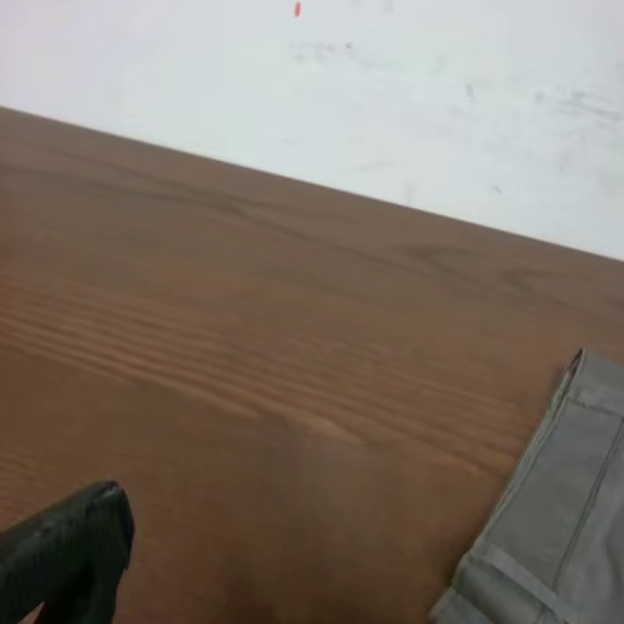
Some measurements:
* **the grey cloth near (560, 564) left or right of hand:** right
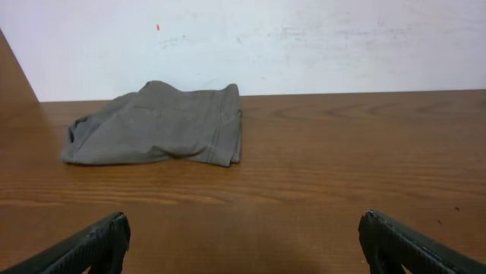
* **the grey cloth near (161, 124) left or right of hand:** left
